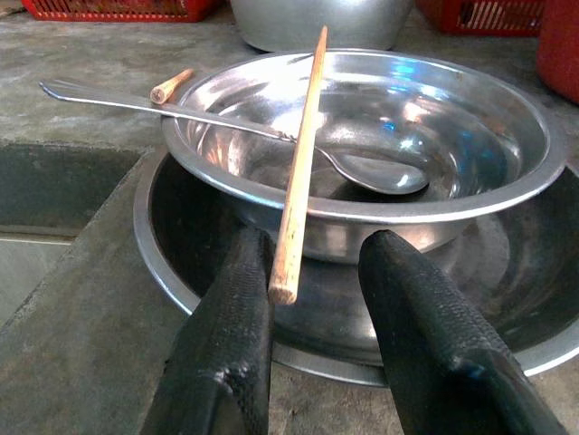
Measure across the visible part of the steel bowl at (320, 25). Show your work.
Actual size ≈ 17.0 cm
Edges: (238, 25), (403, 25)
Apparent size = 403 - 238 = 165 px
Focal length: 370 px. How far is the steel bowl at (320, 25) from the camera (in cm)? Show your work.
Distance = focal length * actual size / apparent size = 370 * 17.0 / 165 = 38.1 cm
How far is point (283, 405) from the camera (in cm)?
10.9
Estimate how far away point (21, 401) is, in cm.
10.9
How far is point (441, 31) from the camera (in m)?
0.457
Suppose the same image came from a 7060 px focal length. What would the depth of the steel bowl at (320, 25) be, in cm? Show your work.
Distance = focal length * actual size / apparent size = 7060 * 17.0 / 165 = 727.4 cm
